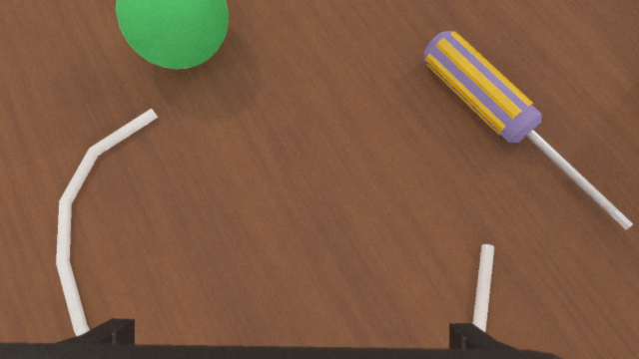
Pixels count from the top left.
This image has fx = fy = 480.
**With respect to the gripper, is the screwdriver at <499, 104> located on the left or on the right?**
The answer is right.

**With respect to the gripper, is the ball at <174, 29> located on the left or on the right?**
The answer is left.

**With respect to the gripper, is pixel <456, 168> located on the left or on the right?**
The answer is right.

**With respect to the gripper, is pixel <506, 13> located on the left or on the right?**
The answer is right.

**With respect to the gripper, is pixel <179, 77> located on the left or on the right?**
The answer is left.

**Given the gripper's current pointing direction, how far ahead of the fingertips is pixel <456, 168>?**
Pixel <456, 168>: 4.2 in.

